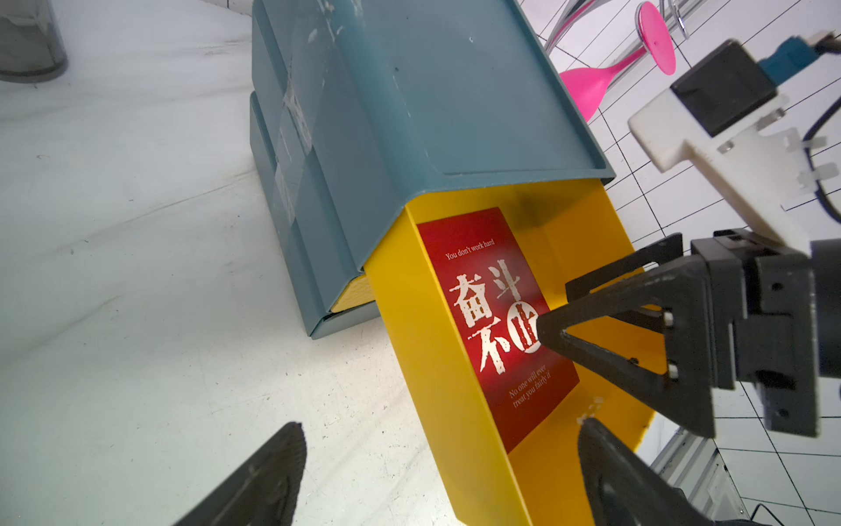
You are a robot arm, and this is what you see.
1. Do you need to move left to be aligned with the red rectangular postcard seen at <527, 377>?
No
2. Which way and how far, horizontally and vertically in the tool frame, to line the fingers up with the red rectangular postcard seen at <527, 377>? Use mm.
Move 61 millimetres right and 63 millimetres down.
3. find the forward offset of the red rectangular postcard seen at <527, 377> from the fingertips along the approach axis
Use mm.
Around 80 millimetres forward.
